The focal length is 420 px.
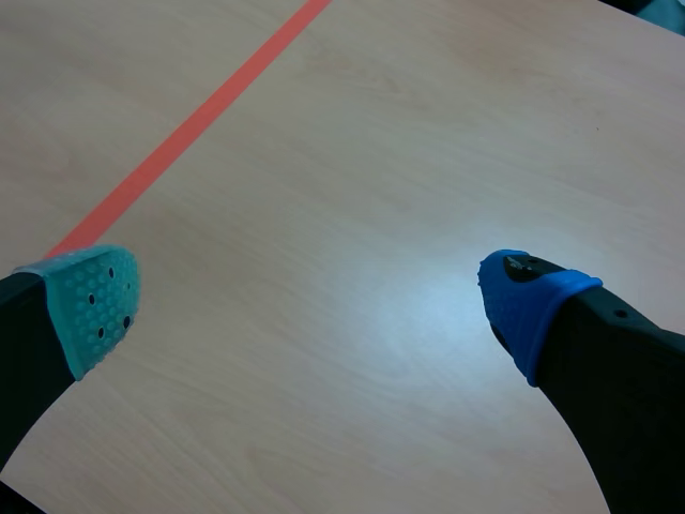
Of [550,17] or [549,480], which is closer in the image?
[549,480]

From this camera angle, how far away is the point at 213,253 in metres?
0.319

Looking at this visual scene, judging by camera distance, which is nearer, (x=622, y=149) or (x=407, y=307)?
(x=407, y=307)

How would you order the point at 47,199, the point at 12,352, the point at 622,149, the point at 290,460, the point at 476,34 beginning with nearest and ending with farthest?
the point at 12,352 < the point at 290,460 < the point at 47,199 < the point at 622,149 < the point at 476,34

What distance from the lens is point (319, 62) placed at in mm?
414

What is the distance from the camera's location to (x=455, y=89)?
421 millimetres

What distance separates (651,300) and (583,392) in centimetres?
34.1

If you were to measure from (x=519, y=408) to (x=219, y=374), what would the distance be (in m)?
0.214

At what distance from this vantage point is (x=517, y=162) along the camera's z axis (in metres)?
0.392

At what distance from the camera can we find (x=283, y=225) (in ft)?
1.102

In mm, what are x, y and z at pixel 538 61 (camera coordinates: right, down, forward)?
(208, -212, 454)

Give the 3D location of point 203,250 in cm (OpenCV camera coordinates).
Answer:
(-11.1, -0.4, 31.9)

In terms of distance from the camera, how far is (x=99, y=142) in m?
0.346

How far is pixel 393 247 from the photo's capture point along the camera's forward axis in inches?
13.39

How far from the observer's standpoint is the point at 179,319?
0.970 ft

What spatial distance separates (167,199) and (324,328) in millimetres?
162

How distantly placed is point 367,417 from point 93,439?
175 millimetres

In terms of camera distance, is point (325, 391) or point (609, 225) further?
point (609, 225)

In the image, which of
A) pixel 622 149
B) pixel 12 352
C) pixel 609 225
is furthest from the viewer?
pixel 622 149

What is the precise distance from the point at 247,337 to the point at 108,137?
0.695 ft

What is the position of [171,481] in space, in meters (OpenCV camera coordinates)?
(-0.109, 0.140, 0.255)

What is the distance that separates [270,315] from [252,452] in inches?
3.60

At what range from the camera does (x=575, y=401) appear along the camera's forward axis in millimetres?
84
